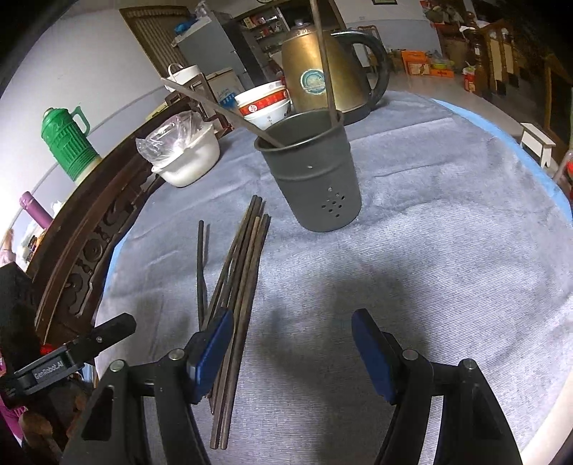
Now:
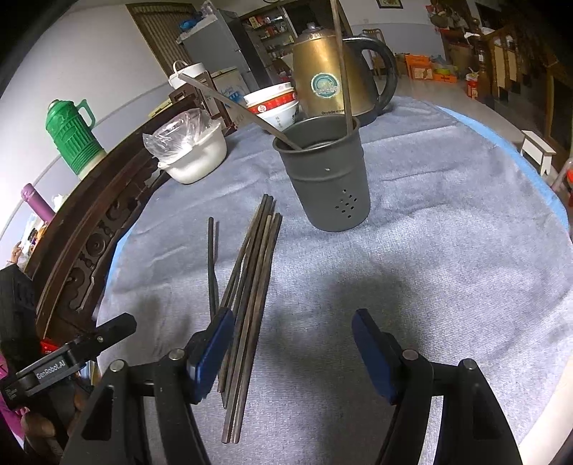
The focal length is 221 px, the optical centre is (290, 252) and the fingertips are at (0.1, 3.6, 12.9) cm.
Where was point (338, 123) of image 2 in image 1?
[322, 119]
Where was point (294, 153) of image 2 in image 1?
[275, 151]
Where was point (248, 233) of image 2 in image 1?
[236, 236]
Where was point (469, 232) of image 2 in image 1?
[467, 229]
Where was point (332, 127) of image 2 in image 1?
[315, 123]
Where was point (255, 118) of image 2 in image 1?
[239, 117]
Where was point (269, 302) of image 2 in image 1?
[256, 307]
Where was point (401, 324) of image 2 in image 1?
[395, 328]
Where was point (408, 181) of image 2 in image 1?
[401, 176]
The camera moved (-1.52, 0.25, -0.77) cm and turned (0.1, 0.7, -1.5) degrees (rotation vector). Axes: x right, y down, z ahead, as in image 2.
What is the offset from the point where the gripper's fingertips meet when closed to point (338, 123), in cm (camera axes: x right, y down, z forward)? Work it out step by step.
In image 1: (322, 119)
Lens distortion: too large to triangulate
Estimated depth ~ 19.1 cm
Right of the camera ~ 4.9 cm
Down from the camera ~ -12.9 cm
Offset = (right, down, depth) - fingertips = (4.9, -12.9, 19.1) - (0.1, 3.6, 12.9) = (4.8, -16.5, 6.2) cm
Between the fingers? no
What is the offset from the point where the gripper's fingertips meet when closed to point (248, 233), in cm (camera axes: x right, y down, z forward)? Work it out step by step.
In image 1: (236, 236)
Lens distortion: small
With the camera's turn undone = (236, 236) rotated by (-0.1, -0.7, 1.5) degrees = (234, 235)
Shift in x = 234 - 248 = -14 px
Pixels from centre = 234 - 290 = -56 px
Depth = (focal length * move right - pixels from centre * move ahead) / shift = (221 * (-1.52) - (-56) * (-0.77)) / (-14) = (-335.92 - 43.12) / (-14) = -379.04 / (-14) = 27.1 cm
Right of the camera ~ -5.3 cm
Down from the camera ~ -2.4 cm
Offset = (right, down, depth) - fingertips = (-5.3, -2.4, 27.1) - (0.1, 3.6, 12.9) = (-5.4, -6.0, 14.2) cm
Between the fingers? no
